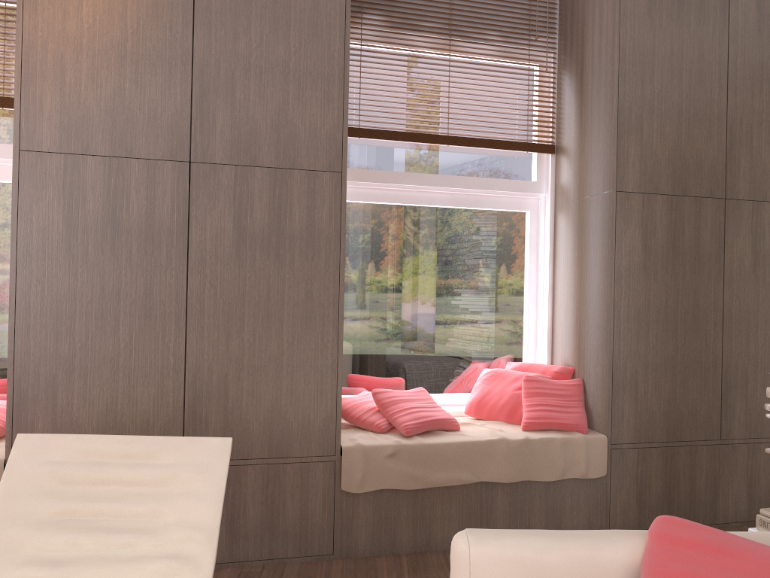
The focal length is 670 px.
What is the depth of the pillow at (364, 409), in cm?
359.0
